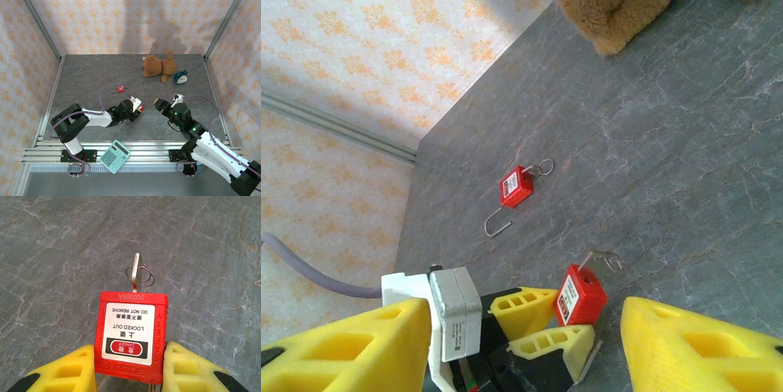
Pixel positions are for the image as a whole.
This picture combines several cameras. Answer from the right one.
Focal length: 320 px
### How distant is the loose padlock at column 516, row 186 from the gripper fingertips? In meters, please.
0.320 meters

